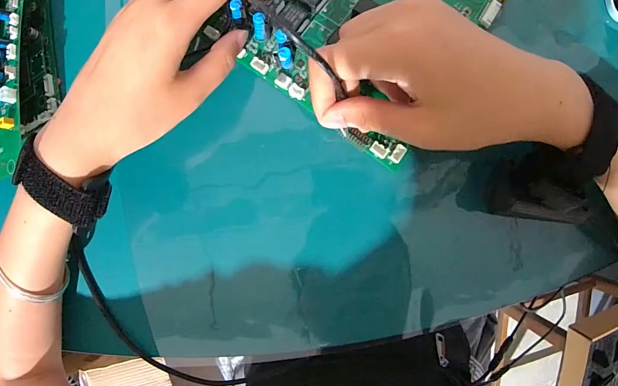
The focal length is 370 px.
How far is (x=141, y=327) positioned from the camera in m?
0.232

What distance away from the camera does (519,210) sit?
0.634 feet

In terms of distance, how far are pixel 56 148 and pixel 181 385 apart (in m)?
1.075

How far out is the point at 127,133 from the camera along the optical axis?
6.50 inches

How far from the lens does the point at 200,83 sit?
183 mm

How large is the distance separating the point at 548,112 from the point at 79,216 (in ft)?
0.776

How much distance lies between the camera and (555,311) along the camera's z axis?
2.948ft

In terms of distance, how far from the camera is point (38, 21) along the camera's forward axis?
227 millimetres

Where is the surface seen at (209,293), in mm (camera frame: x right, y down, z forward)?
(-65, 68, 230)

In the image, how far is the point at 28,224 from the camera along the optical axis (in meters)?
0.159

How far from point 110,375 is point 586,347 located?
93.8 cm

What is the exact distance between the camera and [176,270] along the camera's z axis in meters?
0.232

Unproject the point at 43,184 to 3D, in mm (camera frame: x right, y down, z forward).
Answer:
(-136, -2, 151)

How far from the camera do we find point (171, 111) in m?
0.177

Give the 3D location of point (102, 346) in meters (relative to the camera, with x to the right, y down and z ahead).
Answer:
(-0.173, 0.136, 0.255)
